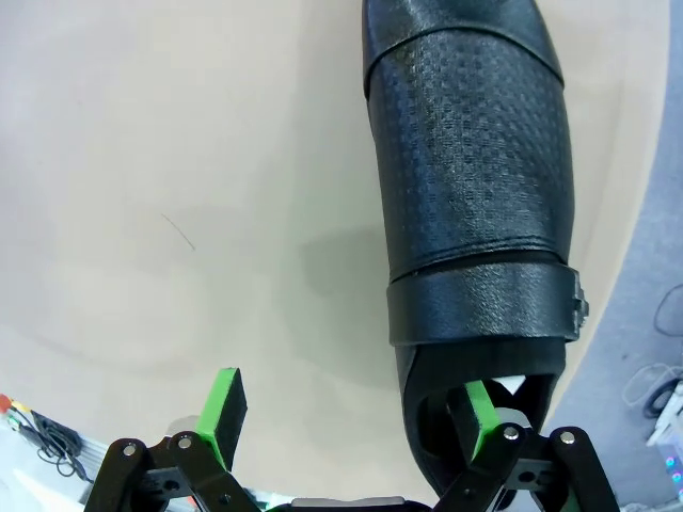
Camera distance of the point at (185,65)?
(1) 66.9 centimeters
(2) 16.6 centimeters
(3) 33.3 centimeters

2

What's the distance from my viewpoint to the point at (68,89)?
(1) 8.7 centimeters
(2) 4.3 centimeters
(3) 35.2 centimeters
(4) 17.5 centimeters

4

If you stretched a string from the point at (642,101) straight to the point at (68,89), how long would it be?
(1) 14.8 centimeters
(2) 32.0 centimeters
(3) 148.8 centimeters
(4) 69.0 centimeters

2

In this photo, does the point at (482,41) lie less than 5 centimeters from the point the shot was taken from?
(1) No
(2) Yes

1

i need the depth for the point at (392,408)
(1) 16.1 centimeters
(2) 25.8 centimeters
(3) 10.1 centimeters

2

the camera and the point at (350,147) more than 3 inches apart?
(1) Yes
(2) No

1

